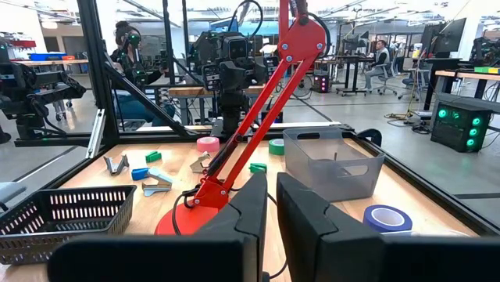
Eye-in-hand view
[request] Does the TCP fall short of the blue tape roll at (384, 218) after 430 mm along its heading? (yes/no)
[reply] No.
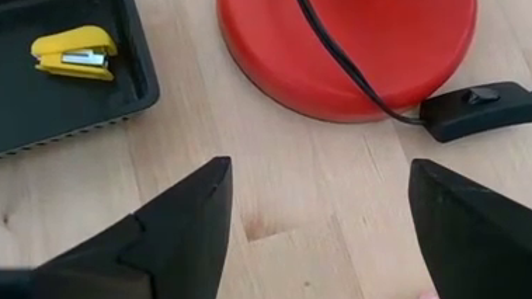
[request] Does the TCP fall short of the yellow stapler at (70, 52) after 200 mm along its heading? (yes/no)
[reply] No.
